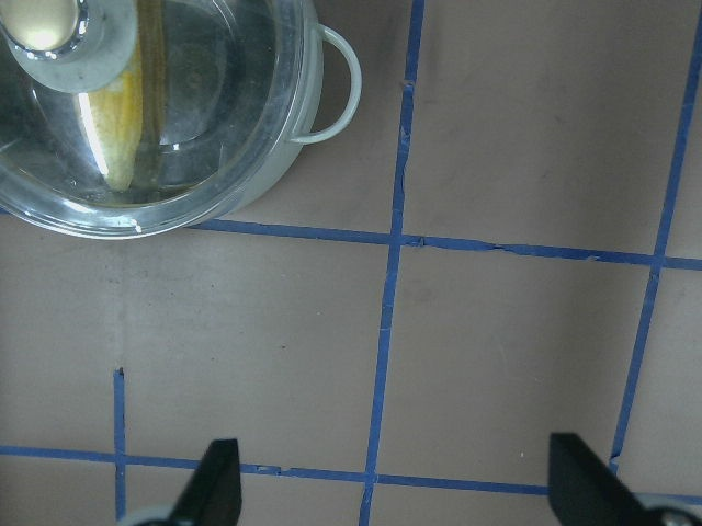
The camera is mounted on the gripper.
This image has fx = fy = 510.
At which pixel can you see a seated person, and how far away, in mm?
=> There isn't a seated person in this view.
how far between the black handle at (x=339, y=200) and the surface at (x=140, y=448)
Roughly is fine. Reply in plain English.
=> I don't see a black handle.
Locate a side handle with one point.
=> (x=337, y=88)
